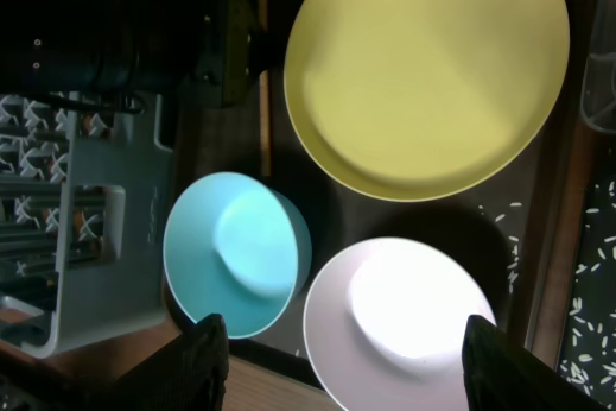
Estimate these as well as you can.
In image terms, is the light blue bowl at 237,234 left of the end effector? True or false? true
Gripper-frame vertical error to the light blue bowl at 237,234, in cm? It's 8.6 cm down.
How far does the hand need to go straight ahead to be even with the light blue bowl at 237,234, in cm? About 21.6 cm, forward only.
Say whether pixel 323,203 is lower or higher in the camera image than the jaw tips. Pixel 323,203 is higher in the camera image.
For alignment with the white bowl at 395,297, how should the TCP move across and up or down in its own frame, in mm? Move the gripper 38 mm right and 100 mm down.
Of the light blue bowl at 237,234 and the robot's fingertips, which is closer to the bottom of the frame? The robot's fingertips are nearer the bottom of the frame than the light blue bowl at 237,234.
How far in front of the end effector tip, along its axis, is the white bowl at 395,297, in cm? 15.0 cm from the fingertips.
